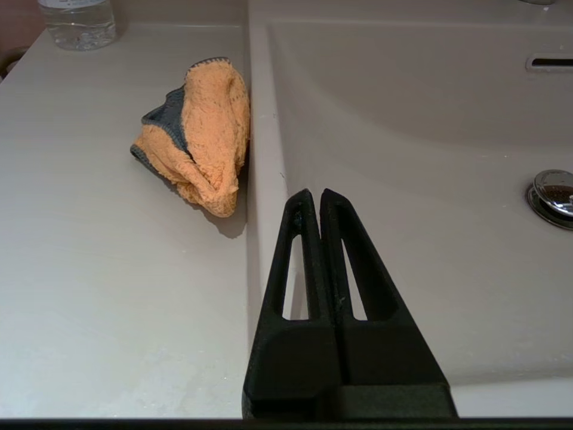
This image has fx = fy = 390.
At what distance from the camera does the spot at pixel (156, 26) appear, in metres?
Around 0.452 m

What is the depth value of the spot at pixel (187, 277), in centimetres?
Around 22.6 cm

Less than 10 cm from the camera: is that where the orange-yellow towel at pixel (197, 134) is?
No

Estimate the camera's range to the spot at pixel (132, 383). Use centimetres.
Around 18.3 cm

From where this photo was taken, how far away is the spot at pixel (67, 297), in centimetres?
Around 21.3 cm

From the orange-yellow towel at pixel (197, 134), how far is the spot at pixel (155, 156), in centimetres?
Around 4.2 cm

